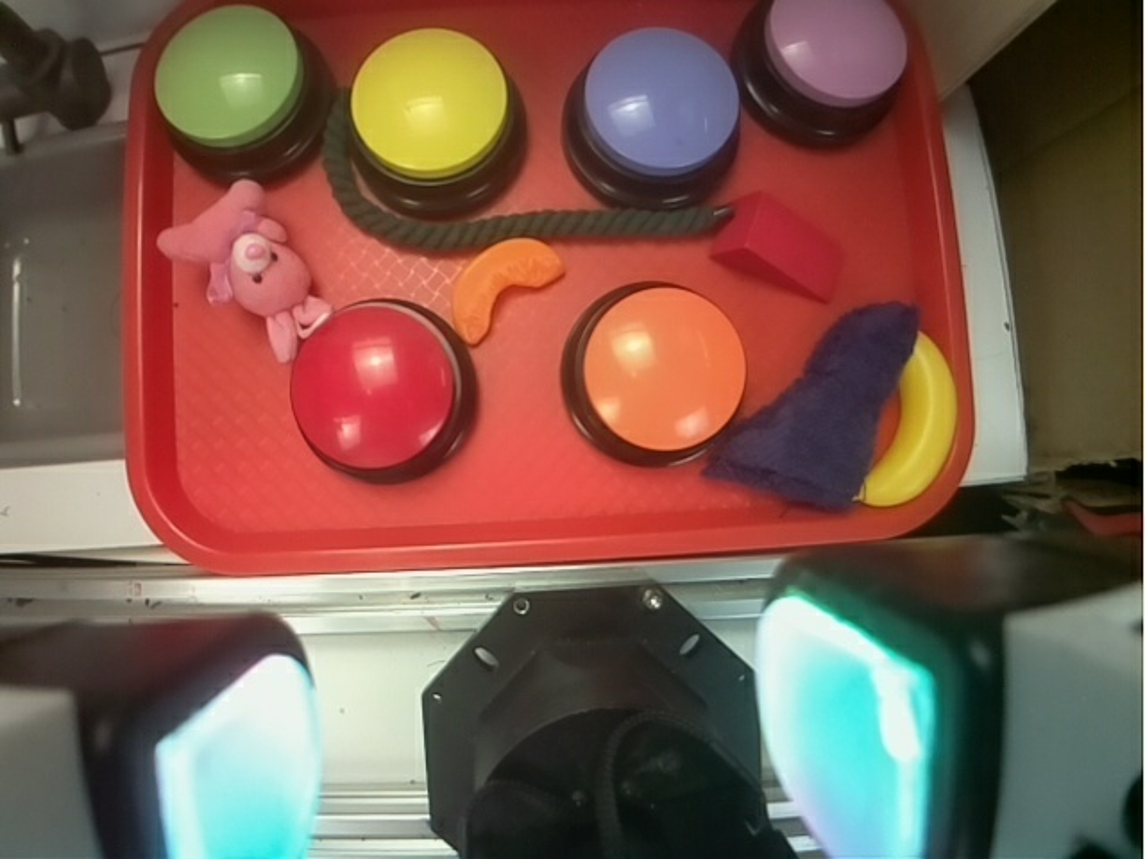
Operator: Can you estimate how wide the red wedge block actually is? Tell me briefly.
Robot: In reality, the red wedge block is 3.5 cm wide.
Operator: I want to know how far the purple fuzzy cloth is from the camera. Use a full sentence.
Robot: Seen from the camera, the purple fuzzy cloth lies at a depth of 26.1 cm.
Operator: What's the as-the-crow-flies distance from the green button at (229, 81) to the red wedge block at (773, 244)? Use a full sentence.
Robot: The distance of the green button from the red wedge block is about 26.0 cm.
